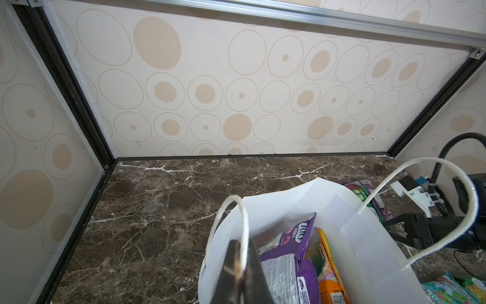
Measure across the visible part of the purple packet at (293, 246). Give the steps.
True span ≈ 5.0 cm
Endpoints: (285, 231), (301, 259)
Span in pixels = √((301 - 285)² + (259 - 231)²) = 32 px
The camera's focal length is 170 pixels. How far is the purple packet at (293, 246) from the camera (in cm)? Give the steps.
Depth = focal length × true span / span in pixels = 170 × 5.0 / 32 = 26.6 cm
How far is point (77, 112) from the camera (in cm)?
44.4
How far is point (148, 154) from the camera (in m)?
0.60
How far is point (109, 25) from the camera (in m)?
0.37
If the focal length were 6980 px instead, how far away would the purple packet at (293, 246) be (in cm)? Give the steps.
Depth = focal length × true span / span in pixels = 6980 × 5.0 / 32 = 1090.6 cm
